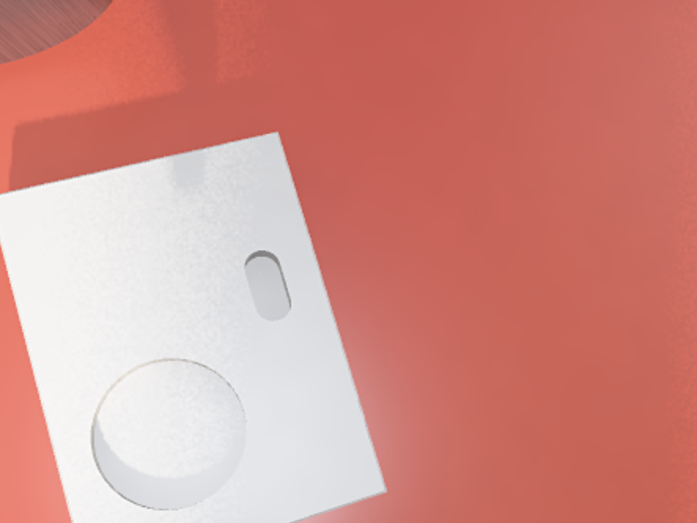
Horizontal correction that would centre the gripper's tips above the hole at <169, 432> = 4.2 cm
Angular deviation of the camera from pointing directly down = 15 degrees
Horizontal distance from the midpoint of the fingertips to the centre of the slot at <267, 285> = 5.6 cm
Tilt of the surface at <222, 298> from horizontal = 0 degrees
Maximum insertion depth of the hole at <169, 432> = 0.4 cm
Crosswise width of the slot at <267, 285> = 0.7 cm
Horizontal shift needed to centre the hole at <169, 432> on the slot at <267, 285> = 3.5 cm
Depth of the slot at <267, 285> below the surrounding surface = 0.5 cm
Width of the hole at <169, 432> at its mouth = 3.0 cm
